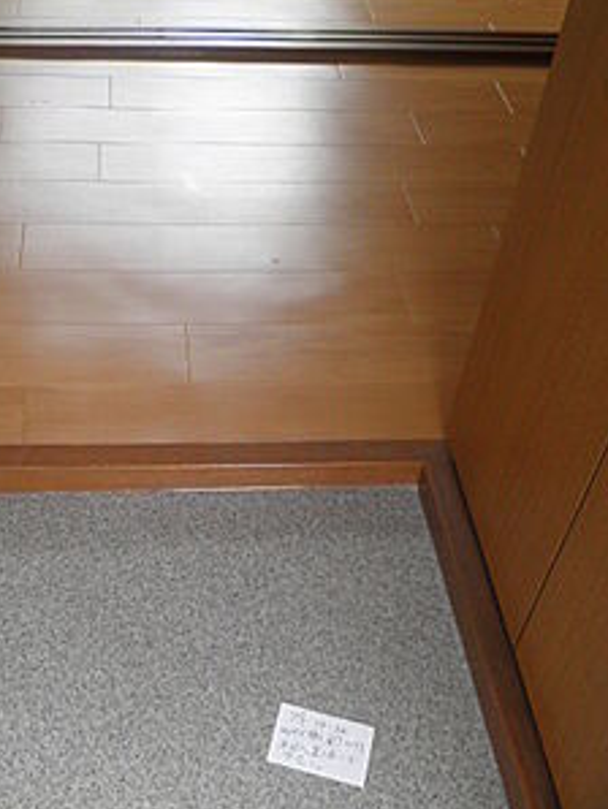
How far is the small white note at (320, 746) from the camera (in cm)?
123.1
